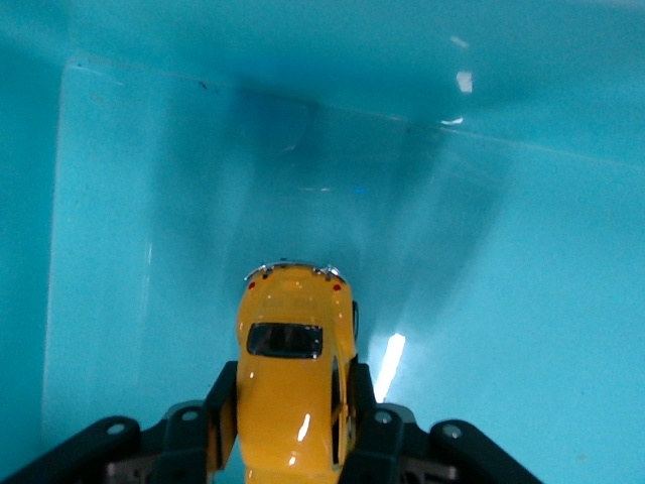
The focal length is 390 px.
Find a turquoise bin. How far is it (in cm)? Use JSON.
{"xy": [444, 150], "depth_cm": 15.5}
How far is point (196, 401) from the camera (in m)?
0.126
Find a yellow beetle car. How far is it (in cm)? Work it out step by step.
Location: (298, 310)
Opposite edges: (237, 373), (349, 373)
Apparent size = 349 - 237 = 112 px
Physical size ≈ 4.0 cm
Depth = focal length * physical size / apparent size = 390 * 4.0 / 112 = 13.9 cm
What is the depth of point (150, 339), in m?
0.186
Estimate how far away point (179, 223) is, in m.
0.173
